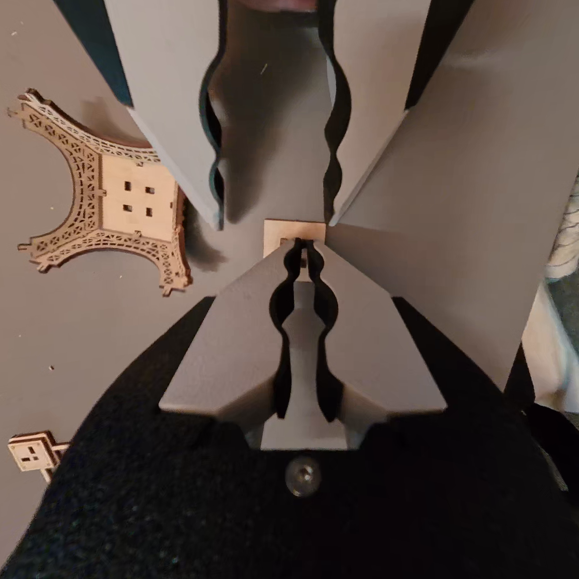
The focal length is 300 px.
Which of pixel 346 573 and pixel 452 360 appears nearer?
pixel 346 573

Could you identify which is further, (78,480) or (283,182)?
(283,182)

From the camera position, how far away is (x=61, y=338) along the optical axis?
185mm

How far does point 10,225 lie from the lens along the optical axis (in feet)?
0.537

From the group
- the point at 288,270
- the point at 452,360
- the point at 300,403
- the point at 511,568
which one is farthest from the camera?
the point at 300,403

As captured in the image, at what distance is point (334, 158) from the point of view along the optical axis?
0.356ft

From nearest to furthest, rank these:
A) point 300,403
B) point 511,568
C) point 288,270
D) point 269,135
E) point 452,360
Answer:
point 511,568
point 452,360
point 288,270
point 269,135
point 300,403

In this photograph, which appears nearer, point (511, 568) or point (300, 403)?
point (511, 568)

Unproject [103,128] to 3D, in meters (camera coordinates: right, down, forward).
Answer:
(-0.089, -0.079, 0.145)

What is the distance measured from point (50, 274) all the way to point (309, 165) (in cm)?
15.4

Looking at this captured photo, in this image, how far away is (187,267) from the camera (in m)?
0.141

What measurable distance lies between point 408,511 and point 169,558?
3.5 cm

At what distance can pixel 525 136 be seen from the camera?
13.2 cm

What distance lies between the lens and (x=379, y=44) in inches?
2.96

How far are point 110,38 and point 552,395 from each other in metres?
0.371

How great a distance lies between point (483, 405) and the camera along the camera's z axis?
0.212ft

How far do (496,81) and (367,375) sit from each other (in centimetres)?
15.1

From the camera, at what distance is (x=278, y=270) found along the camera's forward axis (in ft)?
0.359

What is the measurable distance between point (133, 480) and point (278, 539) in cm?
2.7

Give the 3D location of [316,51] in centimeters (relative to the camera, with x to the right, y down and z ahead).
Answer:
(1.3, -10.9, 12.7)

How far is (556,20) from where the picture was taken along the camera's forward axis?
0.382ft

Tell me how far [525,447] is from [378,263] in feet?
0.364

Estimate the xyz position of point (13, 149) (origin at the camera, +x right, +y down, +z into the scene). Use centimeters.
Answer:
(-13.5, -7.0, 15.0)
